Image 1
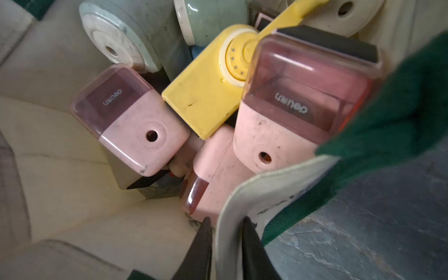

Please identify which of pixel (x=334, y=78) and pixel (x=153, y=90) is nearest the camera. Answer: pixel (x=334, y=78)
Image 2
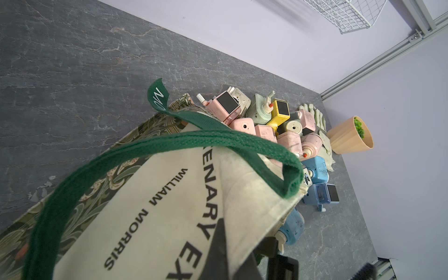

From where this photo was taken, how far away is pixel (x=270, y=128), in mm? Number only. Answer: 419
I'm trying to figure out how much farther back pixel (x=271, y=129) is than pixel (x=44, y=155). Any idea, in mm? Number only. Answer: 172
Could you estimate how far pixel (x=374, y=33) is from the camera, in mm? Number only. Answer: 577
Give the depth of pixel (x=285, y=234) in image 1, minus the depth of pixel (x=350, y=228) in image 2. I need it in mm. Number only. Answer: -372
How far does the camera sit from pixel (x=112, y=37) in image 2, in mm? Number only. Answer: 368
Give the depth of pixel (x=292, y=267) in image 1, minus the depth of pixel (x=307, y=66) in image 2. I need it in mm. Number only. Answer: -486
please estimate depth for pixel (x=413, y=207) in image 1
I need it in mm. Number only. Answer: 168
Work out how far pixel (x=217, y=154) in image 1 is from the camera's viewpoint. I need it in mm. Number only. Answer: 122
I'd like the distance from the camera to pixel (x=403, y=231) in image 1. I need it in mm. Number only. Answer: 167
